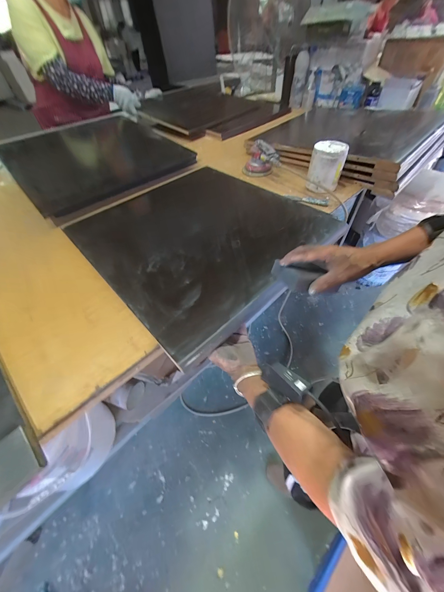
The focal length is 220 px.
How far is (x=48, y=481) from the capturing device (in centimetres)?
55.7

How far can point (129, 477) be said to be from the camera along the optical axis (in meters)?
0.91

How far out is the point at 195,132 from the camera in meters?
1.08

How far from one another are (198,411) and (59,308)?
2.565 ft

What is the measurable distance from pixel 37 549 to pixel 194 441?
618 millimetres

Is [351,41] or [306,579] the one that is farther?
[351,41]

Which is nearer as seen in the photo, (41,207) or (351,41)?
(41,207)

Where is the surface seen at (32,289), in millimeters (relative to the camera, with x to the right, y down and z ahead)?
(-439, -15, 518)

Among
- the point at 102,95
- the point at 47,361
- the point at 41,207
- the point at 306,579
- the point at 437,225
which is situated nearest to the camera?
the point at 437,225

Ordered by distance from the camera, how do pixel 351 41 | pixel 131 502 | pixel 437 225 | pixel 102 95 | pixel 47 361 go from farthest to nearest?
pixel 351 41
pixel 102 95
pixel 131 502
pixel 47 361
pixel 437 225

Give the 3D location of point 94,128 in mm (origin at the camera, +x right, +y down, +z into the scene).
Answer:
(-590, -776, 1035)

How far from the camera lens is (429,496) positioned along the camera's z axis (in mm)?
109

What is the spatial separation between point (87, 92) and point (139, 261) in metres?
1.05

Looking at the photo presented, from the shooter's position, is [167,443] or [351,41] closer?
[167,443]

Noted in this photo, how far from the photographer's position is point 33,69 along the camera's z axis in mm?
996

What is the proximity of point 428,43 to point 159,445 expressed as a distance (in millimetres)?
2227

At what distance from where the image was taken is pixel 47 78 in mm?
959

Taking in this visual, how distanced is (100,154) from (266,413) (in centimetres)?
147.9

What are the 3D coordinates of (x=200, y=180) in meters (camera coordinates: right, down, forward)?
(-0.080, -0.430, 0.836)

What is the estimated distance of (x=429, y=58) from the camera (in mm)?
1067

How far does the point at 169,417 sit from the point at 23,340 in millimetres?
763

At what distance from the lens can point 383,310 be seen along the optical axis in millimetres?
231

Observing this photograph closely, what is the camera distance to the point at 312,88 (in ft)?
4.28
